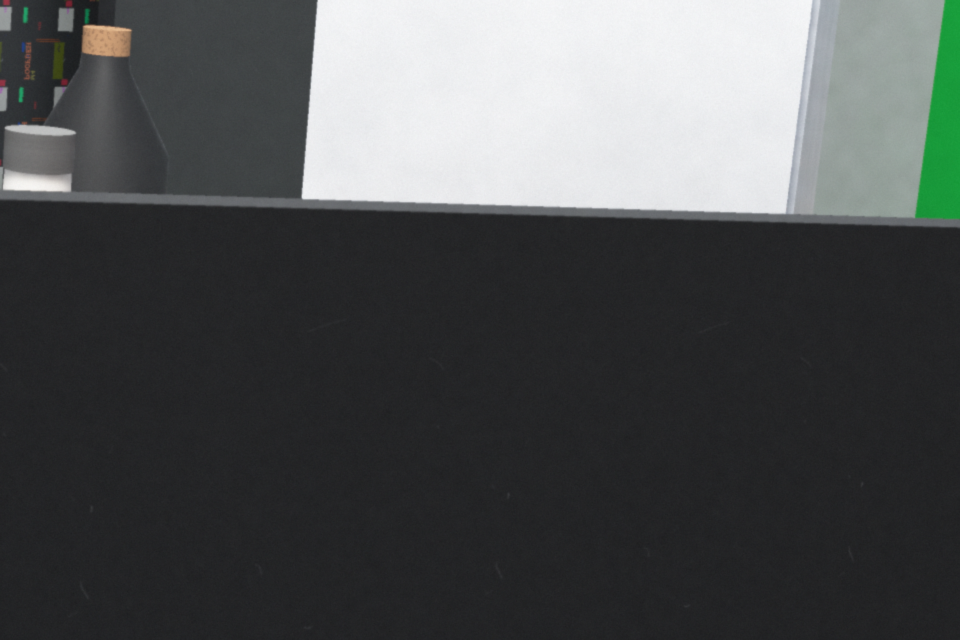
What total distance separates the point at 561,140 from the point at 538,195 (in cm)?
2.9

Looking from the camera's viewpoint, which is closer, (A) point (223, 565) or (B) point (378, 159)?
(A) point (223, 565)

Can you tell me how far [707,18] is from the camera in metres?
1.005

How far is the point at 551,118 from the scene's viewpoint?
40.45 inches

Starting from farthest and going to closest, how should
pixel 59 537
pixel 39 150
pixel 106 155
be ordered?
1. pixel 106 155
2. pixel 39 150
3. pixel 59 537

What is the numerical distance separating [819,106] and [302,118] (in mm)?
3464

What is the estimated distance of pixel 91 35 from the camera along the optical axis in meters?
1.334

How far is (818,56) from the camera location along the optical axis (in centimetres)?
107.4

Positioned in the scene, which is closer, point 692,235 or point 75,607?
point 75,607

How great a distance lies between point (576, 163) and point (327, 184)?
4.91 inches

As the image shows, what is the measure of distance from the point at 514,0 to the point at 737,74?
112 mm

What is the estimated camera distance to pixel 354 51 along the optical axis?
3.414ft

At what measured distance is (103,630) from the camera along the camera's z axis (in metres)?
0.723

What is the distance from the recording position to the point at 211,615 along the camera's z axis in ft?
2.420

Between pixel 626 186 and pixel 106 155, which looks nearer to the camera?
pixel 626 186

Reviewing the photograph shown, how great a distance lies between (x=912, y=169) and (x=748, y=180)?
316.0 cm

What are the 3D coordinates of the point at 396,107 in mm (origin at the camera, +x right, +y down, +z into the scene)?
(-41, -103, 1041)

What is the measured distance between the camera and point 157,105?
4.463 meters

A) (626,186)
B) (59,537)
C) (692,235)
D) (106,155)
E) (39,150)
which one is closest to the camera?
(59,537)

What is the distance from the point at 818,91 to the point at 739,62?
15.3 centimetres

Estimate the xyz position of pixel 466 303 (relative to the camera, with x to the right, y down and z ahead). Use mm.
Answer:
(-5, -6, 751)

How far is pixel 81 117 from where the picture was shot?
132.7cm

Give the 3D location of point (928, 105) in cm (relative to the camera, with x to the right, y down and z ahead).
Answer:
(85.0, -40.6, 405.4)
